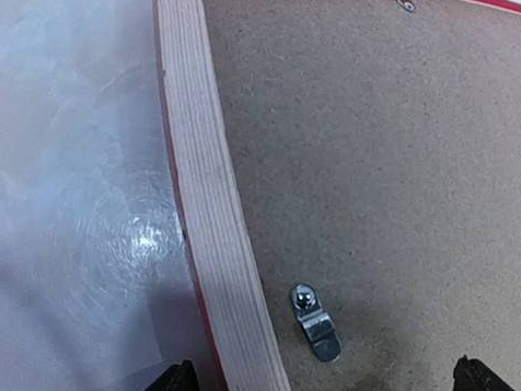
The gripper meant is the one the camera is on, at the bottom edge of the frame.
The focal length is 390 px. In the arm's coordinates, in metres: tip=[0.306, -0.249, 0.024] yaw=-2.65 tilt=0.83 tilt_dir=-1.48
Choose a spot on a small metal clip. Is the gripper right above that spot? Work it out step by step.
Small metal clip: at (316, 324)
Spot straight below the gripper: (311, 379)
Offset right in the image ≈ 0.002 m
Offset up in the image ≈ 0.016 m
Image right, in the arm's axes = (cos(yaw), sin(yaw)) = (cos(-2.65), sin(-2.65)) = (-0.882, -0.472)
Image up, in the arm's axes = (-sin(yaw), cos(yaw)) = (0.472, -0.882)
Move = offset right · image right + offset up · image up = 0.002 · (-0.882, -0.472) + 0.016 · (0.472, -0.882) = (0.006, -0.015) m
Goal = tip + move = (0.306, -0.249) + (0.006, -0.015) = (0.312, -0.264) m
Length of the move = √(0.006² + (-0.015)²) = 0.016 m
Lined up (within 0.02 m)? 0.016 < 0.02, so yes
